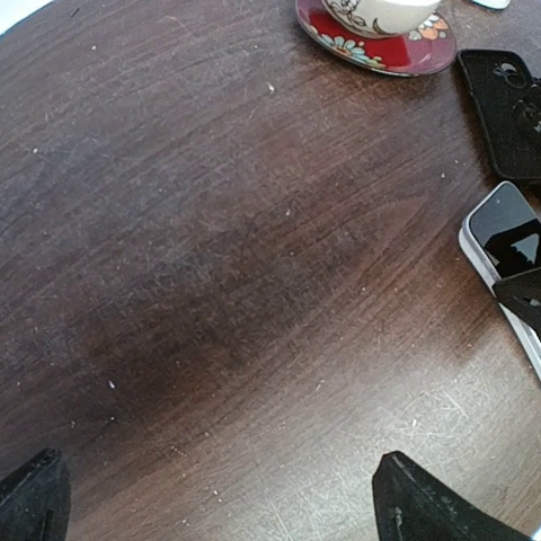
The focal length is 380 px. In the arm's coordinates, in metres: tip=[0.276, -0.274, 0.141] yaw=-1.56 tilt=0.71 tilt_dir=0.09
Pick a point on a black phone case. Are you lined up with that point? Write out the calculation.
Black phone case: at (497, 76)
Where the gripper would land, going straight down: (237, 430)
Offset right in the picture: about 0.255 m
Offset up in the picture: about 0.285 m
Picture right, in the arm's axes = (cos(yaw), sin(yaw)) = (cos(-1.56), sin(-1.56)) = (0.011, -1.000)
Picture up, in the arm's axes = (-sin(yaw), cos(yaw)) = (1.000, 0.011)
Move = offset right * picture right + offset up * picture up = 0.255 * (0.011, -1.000) + 0.285 * (1.000, 0.011) = (0.288, -0.252) m
Goal = tip + move = (0.276, -0.274) + (0.288, -0.252) = (0.564, -0.526) m
Length of the move = sqrt(0.288^2 + (-0.252)^2) = 0.383 m
Lined up (within 0.02 m)? 0.383 >= 0.02, so no
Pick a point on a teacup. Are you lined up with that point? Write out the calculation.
Teacup: at (374, 19)
Where the gripper would land, going straight down: (237, 430)
Offset right in the picture: about 0.116 m
Offset up in the picture: about 0.291 m
Picture right, in the arm's axes = (cos(yaw), sin(yaw)) = (cos(-1.56), sin(-1.56)) = (0.011, -1.000)
Picture up, in the arm's axes = (-sin(yaw), cos(yaw)) = (1.000, 0.011)
Move = offset right * picture right + offset up * picture up = 0.116 * (0.011, -1.000) + 0.291 * (1.000, 0.011) = (0.292, -0.113) m
Goal = tip + move = (0.276, -0.274) + (0.292, -0.113) = (0.568, -0.387) m
Length of the move = sqrt(0.292^2 + (-0.113)^2) = 0.313 m
Lined up (within 0.02 m)? 0.313 >= 0.02, so no
